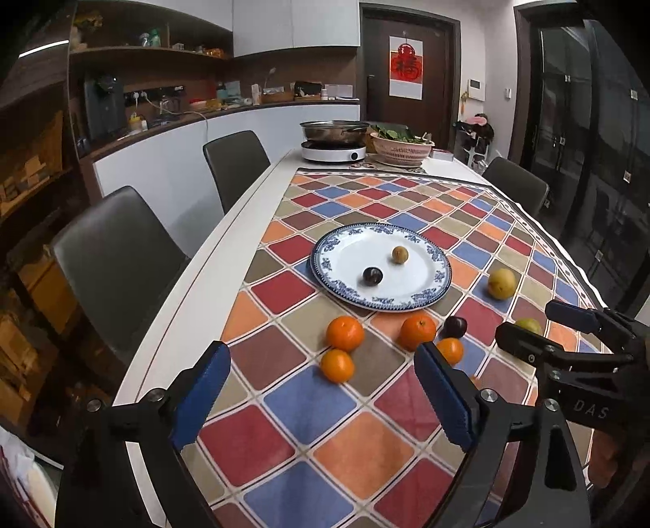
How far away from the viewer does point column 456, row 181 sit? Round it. Approx. 30 inches
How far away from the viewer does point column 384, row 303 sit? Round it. Approx. 12 inches
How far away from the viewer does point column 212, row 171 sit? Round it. Approx. 30 inches
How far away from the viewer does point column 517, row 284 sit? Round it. Approx. 13 inches
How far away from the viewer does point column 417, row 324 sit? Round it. Approx. 10 inches
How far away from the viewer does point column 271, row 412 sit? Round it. Approx. 8 inches
